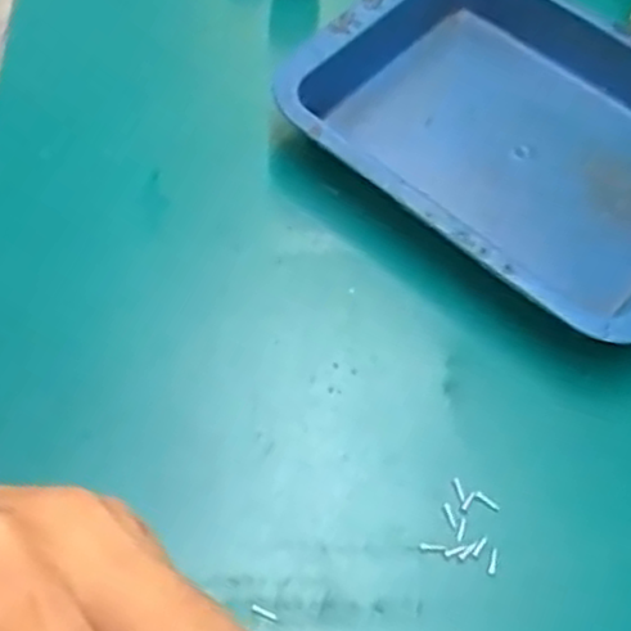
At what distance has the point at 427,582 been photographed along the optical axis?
0.857ft

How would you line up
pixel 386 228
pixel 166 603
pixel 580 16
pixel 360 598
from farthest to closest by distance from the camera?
pixel 580 16 → pixel 386 228 → pixel 360 598 → pixel 166 603

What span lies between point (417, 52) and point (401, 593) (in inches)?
8.30

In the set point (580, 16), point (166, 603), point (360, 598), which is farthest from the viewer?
point (580, 16)

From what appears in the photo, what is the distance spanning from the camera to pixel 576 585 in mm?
261

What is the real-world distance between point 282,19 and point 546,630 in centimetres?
24.7

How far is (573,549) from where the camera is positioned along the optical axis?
26.3 centimetres

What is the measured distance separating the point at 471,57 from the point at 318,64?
7.5 cm

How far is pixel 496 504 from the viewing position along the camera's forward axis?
0.270 meters

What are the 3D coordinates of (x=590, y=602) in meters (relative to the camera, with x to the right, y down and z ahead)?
(0.076, 0.079, 0.259)

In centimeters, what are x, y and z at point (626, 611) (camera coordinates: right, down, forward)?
(8.6, 8.1, 25.8)

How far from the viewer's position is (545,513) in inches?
10.51

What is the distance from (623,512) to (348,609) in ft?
0.273

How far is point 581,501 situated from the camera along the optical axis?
0.267 m

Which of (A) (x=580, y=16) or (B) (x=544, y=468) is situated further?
(A) (x=580, y=16)

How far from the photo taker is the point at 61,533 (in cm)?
16.8

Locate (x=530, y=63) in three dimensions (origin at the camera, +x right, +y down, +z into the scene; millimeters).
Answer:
(86, -101, 361)

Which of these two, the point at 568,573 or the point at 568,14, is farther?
the point at 568,14

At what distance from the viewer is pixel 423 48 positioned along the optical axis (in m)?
0.364

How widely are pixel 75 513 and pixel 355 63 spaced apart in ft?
0.725

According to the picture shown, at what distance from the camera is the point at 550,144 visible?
0.350 metres

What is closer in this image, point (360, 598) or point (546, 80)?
point (360, 598)

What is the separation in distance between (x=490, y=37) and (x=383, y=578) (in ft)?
0.721
